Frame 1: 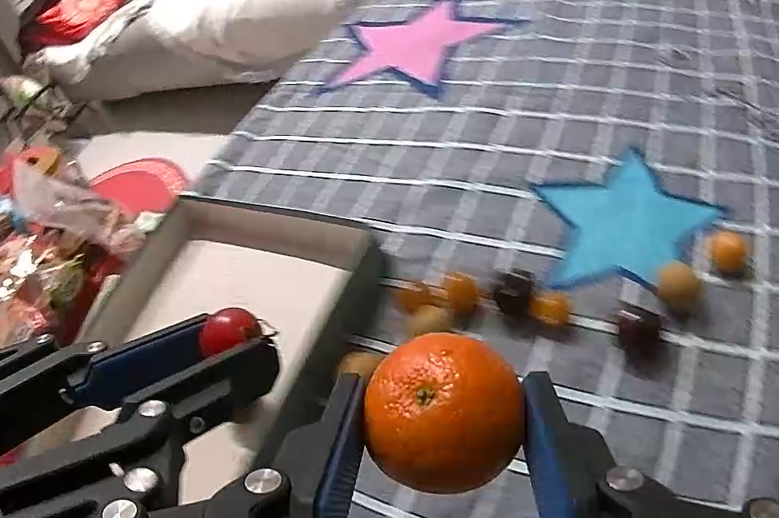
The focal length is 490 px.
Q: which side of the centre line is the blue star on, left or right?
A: right
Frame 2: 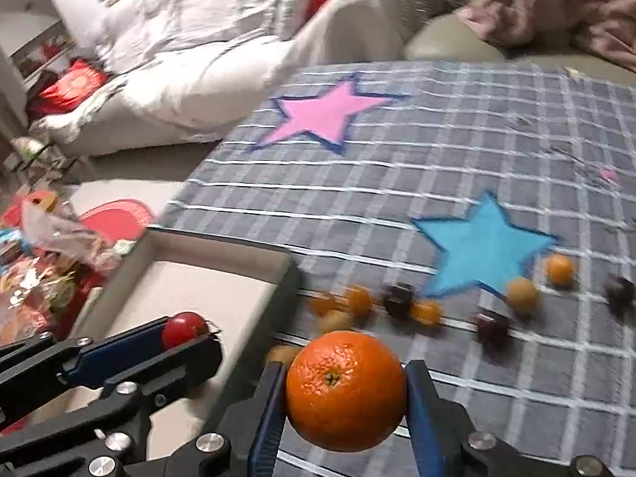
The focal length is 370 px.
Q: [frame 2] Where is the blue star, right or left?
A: right
